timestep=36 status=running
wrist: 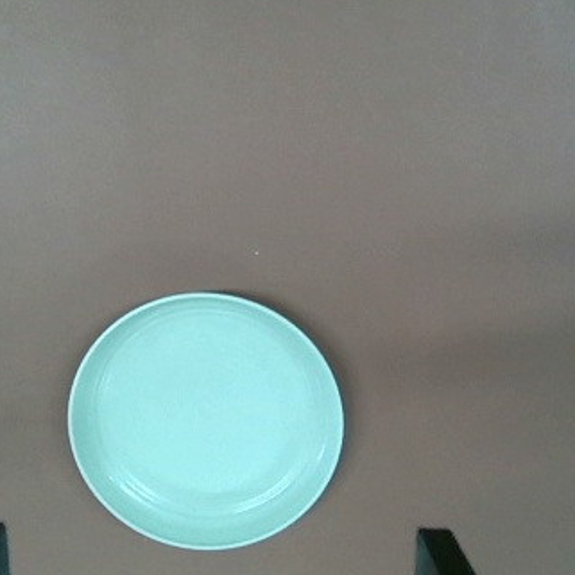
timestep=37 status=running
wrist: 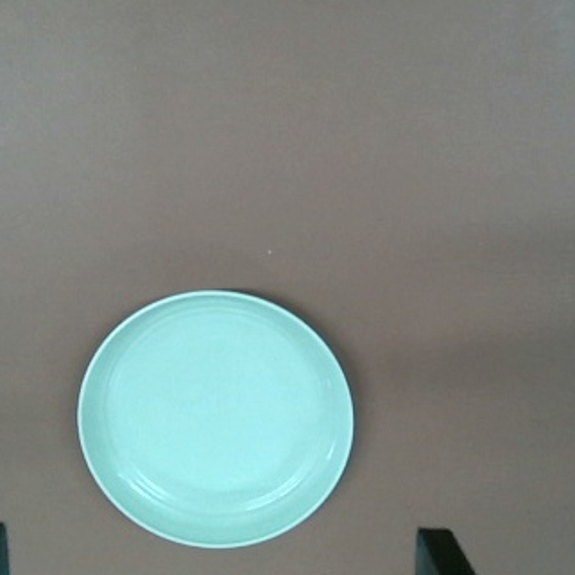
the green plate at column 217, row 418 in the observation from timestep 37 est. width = 198 mm
